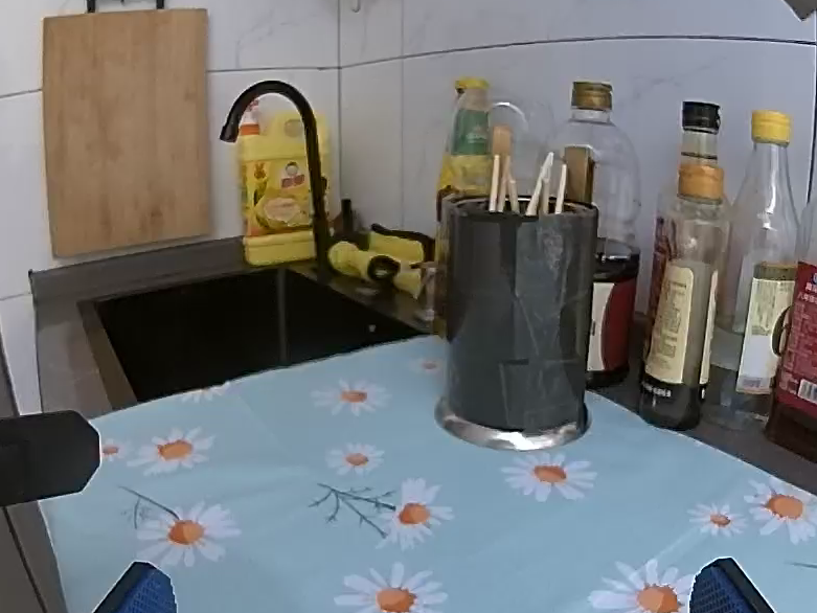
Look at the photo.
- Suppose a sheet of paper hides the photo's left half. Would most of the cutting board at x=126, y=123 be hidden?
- yes
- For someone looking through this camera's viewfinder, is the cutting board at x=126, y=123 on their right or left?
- left
